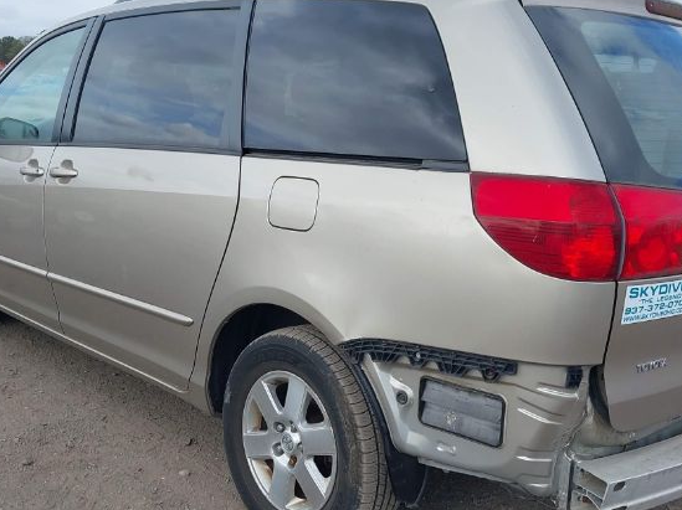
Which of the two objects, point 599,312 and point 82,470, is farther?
point 82,470

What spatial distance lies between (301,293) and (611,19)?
1.26m

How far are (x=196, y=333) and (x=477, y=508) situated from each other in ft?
4.14

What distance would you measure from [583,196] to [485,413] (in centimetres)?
64

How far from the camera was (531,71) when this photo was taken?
7.17ft

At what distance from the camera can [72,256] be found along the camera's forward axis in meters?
3.60

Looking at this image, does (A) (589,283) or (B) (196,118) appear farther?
(B) (196,118)

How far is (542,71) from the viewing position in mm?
2180

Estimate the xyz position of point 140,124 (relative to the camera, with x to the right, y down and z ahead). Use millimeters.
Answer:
(-816, -533, 3327)

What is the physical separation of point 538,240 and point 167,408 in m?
2.40

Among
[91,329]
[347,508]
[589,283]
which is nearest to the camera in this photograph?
[589,283]

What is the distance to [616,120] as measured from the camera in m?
2.18

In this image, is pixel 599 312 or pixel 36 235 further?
pixel 36 235

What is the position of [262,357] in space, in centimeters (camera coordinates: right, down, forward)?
(-26, 35, 271)

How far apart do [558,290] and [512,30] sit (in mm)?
758

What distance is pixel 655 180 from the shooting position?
2159 millimetres

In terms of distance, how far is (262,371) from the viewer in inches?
108

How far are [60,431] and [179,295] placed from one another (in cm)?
107

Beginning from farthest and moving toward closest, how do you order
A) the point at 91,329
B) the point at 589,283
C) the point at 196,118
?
the point at 91,329 → the point at 196,118 → the point at 589,283

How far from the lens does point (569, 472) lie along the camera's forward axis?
2.14m

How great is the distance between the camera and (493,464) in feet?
7.19

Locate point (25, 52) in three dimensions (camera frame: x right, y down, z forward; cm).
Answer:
(-167, -107, 434)

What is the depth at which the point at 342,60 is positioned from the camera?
8.67 ft
